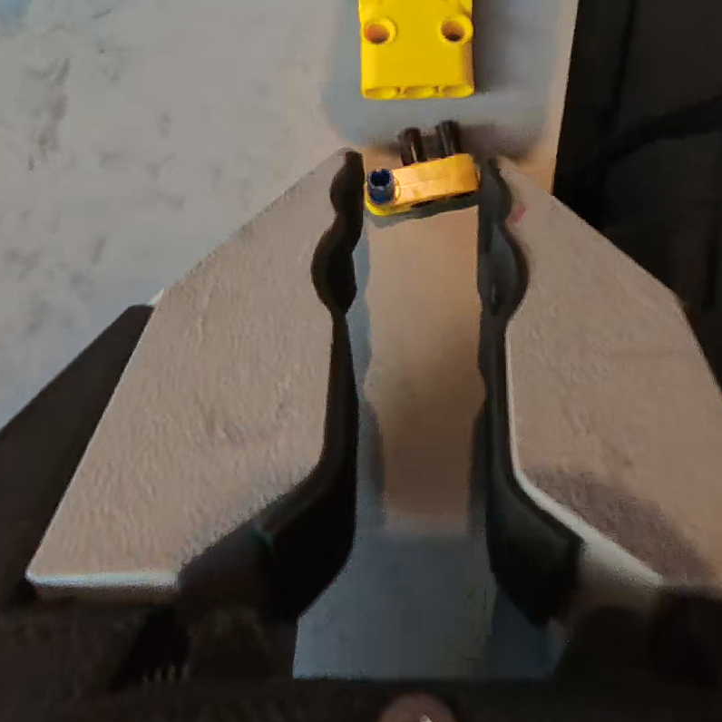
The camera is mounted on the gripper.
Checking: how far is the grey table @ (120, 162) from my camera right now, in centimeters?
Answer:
Roughly 15.6 centimeters.
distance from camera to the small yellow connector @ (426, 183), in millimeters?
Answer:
The camera is 141 millimeters from the small yellow connector @ (426, 183).
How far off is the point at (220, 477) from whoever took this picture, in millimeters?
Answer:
77 millimeters or so.
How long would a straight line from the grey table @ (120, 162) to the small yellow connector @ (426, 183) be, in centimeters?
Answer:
It's about 6.7 centimeters.
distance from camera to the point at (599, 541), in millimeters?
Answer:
I'd say 69 millimeters.
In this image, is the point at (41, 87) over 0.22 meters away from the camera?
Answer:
no
